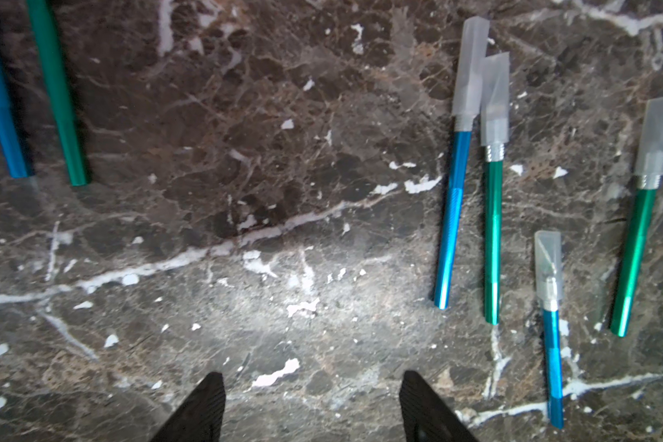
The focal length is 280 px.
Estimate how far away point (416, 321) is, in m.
0.172
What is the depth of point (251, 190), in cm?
14.4
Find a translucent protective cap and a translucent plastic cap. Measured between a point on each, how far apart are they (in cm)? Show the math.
Translucent protective cap: pixel (495, 66), depth ≈ 13.5 cm
Translucent plastic cap: pixel (547, 238), depth ≈ 16.1 cm
Gap across the image ≈ 9.3 cm
Depth gap = 16.1 − 13.5 = 2.6 cm
Straight-line distance = √(gap across the image² + depth gap²) = √(9.3² + 2.6²) = 9.7 cm
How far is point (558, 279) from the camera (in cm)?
16.5
